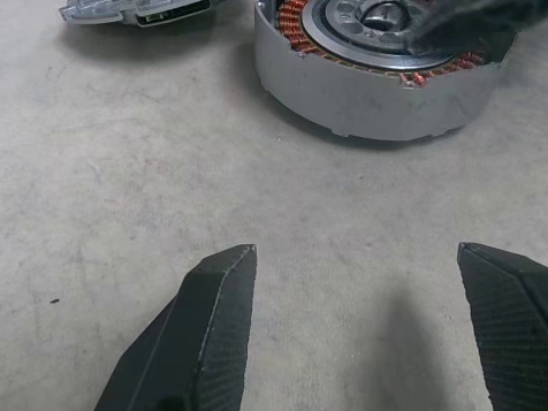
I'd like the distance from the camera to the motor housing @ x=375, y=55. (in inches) Its depth is about 4.9 inches.
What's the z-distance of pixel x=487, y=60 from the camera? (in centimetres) About 12.7 centimetres.
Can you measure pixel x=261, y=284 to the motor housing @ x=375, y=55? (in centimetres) They're about 7.0 centimetres apart.
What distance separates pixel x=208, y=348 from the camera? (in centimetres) That's 6.4 centimetres.
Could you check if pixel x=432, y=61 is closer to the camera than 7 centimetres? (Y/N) N
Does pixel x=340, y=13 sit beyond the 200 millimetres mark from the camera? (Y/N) N
